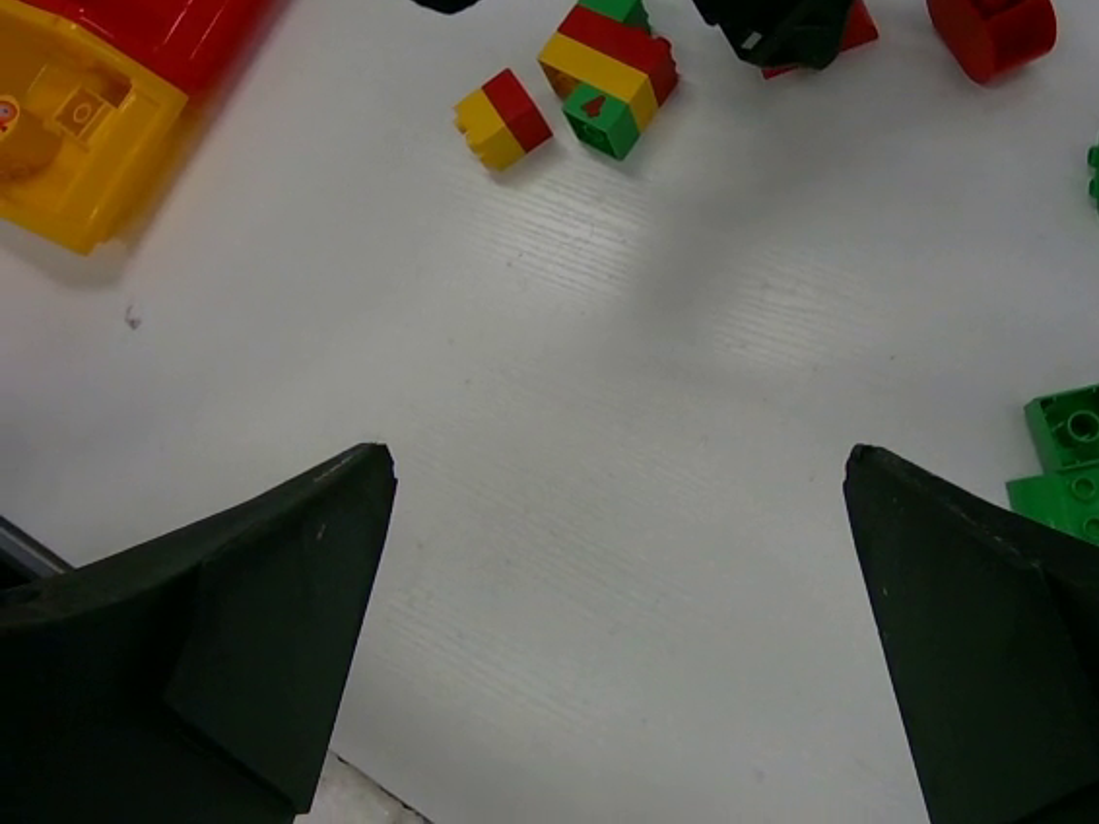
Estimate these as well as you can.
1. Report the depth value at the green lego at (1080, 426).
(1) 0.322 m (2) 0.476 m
1
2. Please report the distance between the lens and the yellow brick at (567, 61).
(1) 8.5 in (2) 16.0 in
2
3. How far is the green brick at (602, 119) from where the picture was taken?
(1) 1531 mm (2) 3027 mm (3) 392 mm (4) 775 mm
3
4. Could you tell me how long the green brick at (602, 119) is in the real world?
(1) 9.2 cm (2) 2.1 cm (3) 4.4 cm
3
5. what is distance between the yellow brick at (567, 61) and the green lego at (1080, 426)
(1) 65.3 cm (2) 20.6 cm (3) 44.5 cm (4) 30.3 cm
4
